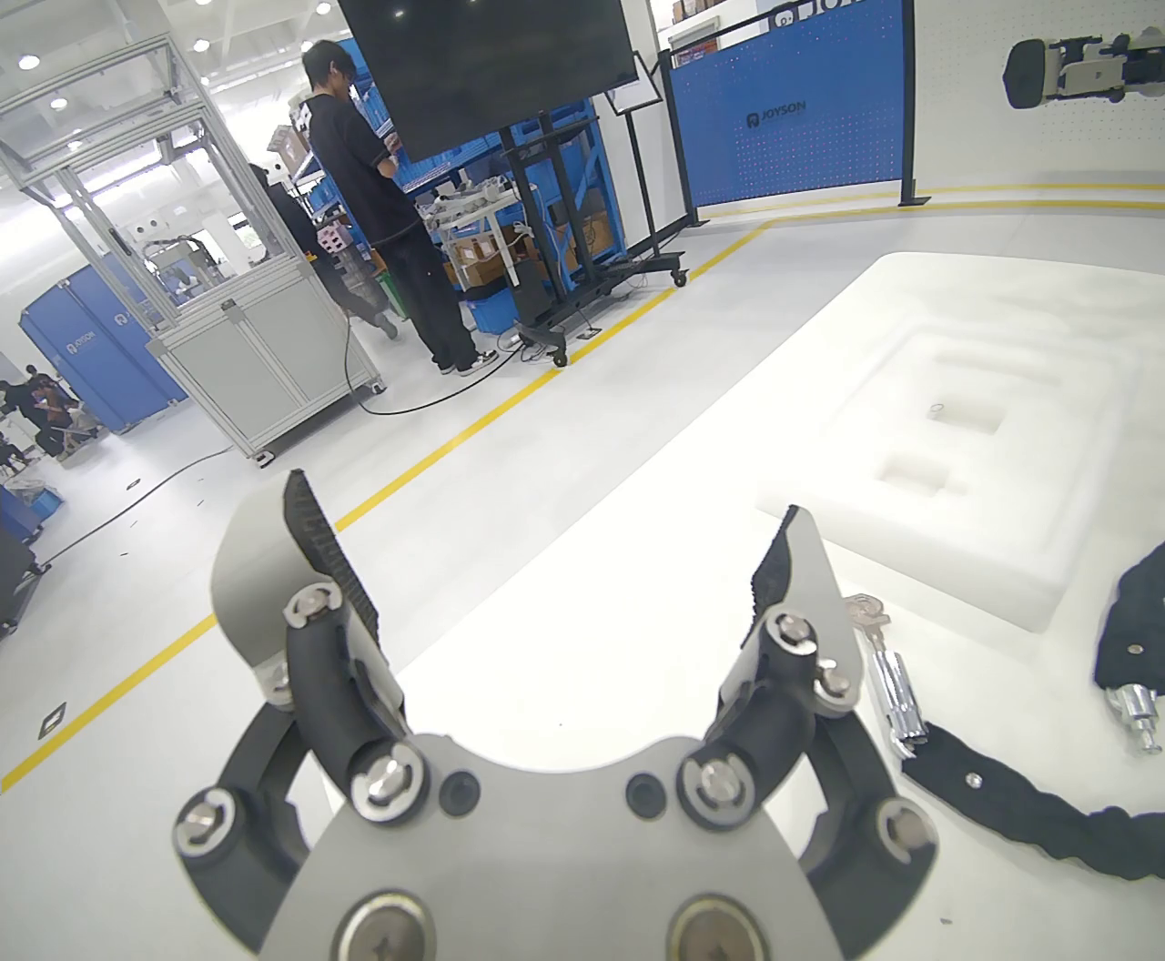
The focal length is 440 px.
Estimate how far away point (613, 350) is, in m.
2.170
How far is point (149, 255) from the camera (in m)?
2.297
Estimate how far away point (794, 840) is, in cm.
21.0
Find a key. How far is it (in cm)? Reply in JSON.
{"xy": [867, 612], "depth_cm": 28.4}
